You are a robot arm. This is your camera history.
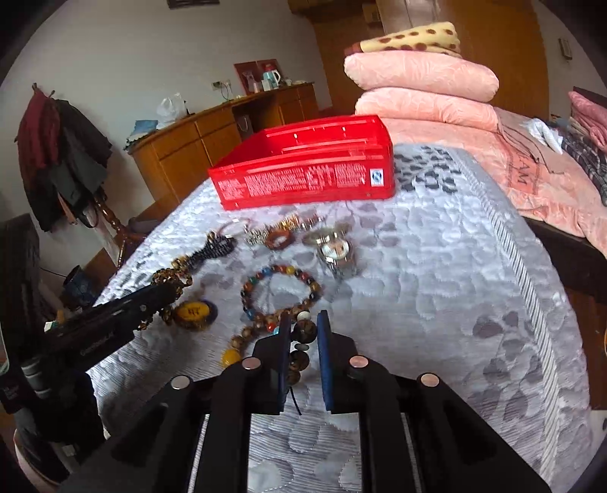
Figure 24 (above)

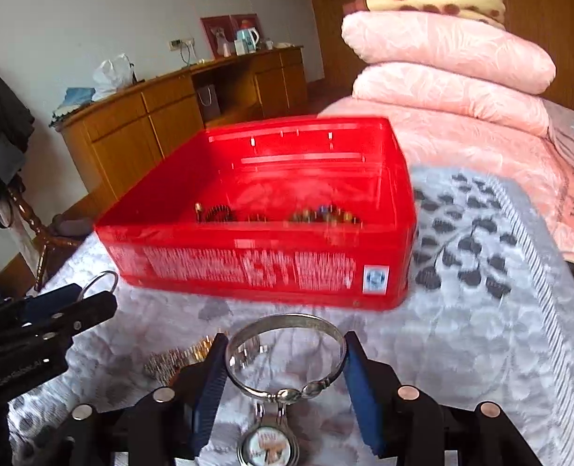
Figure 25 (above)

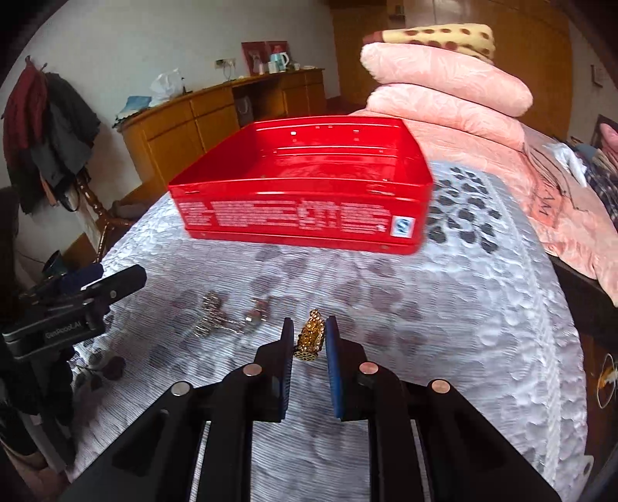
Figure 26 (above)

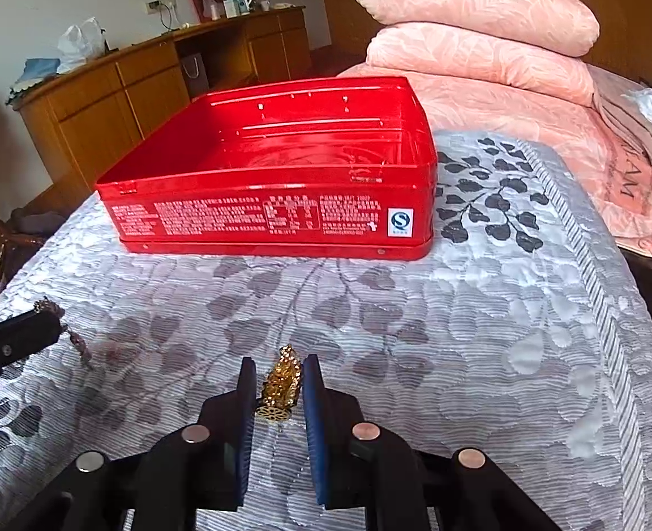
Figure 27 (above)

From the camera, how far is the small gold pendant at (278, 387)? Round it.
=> about 12 cm
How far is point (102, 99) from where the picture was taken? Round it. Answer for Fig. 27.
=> about 122 cm
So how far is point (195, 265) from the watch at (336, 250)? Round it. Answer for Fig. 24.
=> about 16 cm
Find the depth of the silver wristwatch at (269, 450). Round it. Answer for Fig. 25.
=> about 11 cm
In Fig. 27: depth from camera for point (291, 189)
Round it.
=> about 20 cm
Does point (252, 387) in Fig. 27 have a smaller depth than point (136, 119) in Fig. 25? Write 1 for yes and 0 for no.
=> 1
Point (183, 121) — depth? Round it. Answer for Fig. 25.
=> about 165 cm
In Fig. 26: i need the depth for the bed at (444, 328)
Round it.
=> about 14 cm
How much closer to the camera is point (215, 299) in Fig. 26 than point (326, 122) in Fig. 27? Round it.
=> 21 cm
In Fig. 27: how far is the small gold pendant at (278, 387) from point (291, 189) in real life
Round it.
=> about 12 cm
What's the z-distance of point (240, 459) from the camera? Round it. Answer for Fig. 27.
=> about 7 cm
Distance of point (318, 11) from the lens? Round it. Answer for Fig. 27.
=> about 323 cm
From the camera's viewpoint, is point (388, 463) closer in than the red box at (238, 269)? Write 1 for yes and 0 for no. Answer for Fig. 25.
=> 1
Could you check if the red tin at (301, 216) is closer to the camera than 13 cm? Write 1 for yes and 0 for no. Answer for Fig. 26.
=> 0
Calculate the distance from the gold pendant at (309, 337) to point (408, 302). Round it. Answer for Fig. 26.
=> about 8 cm
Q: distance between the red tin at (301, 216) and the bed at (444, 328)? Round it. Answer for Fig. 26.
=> about 14 cm
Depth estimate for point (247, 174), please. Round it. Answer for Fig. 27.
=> about 20 cm
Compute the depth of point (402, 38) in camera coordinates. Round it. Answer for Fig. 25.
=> about 64 cm
